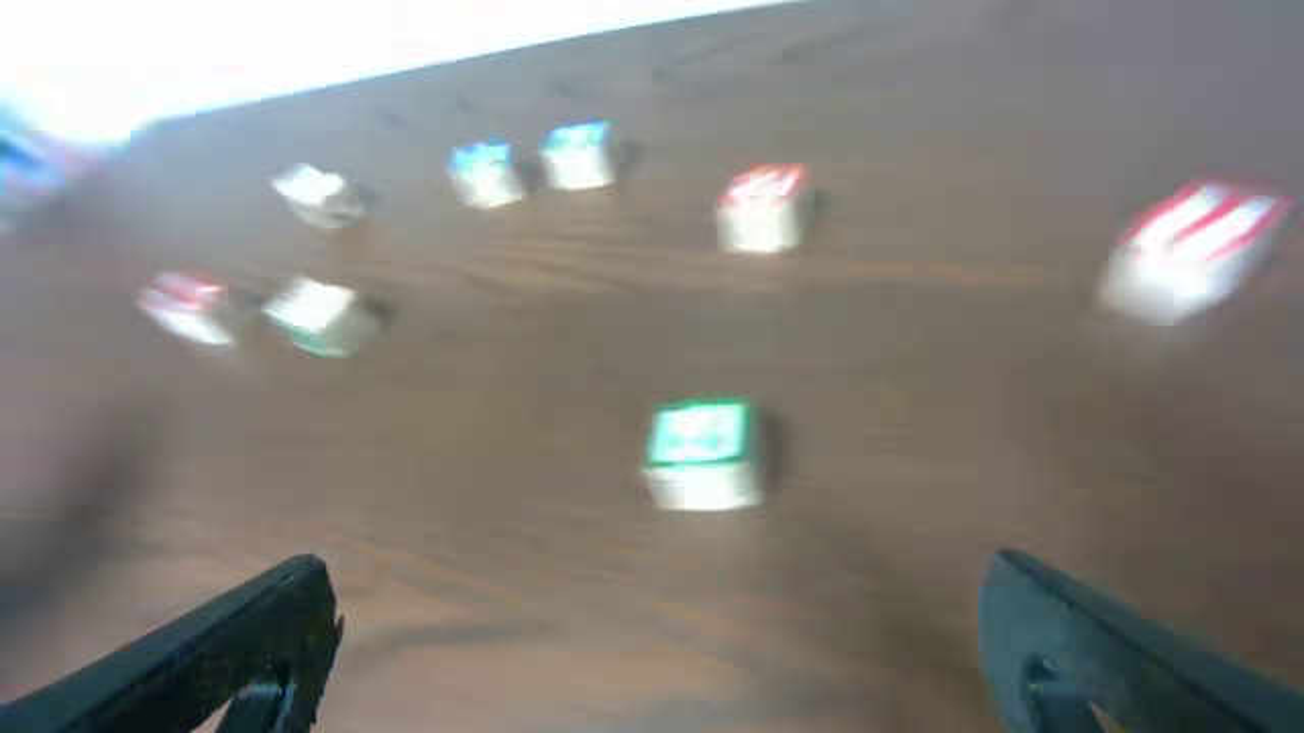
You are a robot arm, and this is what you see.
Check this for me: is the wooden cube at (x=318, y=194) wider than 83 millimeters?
no
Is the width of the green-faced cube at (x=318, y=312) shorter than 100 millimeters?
yes
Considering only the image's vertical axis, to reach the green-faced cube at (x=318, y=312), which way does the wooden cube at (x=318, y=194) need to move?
down
